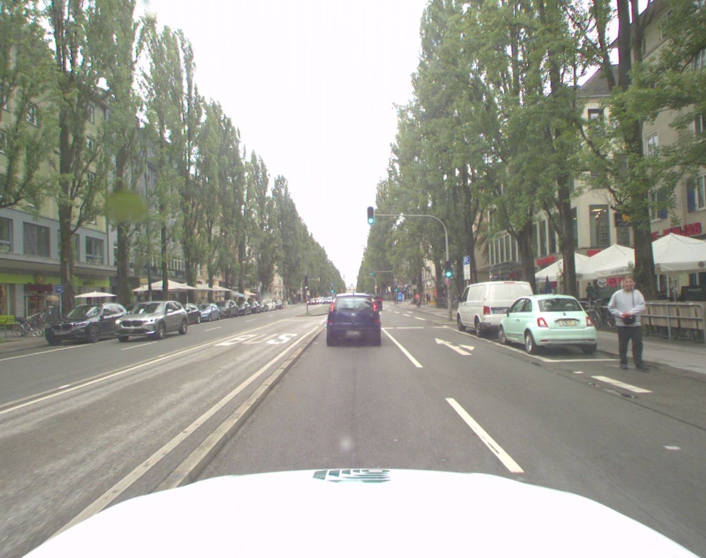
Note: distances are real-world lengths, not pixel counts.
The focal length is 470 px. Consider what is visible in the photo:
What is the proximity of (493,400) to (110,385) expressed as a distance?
20.3ft

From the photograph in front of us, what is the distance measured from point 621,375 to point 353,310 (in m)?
7.25

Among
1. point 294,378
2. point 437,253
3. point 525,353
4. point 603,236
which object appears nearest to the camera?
point 294,378

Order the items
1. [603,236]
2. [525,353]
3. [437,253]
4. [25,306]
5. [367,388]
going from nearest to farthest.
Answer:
1. [367,388]
2. [525,353]
3. [25,306]
4. [603,236]
5. [437,253]

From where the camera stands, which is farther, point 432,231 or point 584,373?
point 432,231

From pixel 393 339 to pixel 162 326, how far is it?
1012cm

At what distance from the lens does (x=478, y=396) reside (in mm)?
6991

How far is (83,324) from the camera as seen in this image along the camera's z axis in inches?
749

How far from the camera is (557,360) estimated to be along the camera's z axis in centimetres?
1065

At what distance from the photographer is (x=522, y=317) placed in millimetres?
12553

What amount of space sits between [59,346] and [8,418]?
15129 mm

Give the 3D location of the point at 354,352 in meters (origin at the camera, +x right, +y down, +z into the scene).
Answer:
(0.03, 1.96, 12.57)

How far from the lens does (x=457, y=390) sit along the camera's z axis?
7.51m

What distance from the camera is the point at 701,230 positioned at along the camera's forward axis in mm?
20766

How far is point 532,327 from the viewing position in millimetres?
11578

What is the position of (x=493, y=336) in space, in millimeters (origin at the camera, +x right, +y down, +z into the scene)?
(4987, 2037, 16766)

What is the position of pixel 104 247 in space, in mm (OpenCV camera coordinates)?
(-22026, -2711, 41246)

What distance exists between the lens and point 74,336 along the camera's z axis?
1868 centimetres

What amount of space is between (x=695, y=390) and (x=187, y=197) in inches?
1884

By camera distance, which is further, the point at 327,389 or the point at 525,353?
the point at 525,353

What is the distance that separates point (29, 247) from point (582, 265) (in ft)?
113

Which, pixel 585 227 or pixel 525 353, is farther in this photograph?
pixel 585 227

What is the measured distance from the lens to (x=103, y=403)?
634 cm
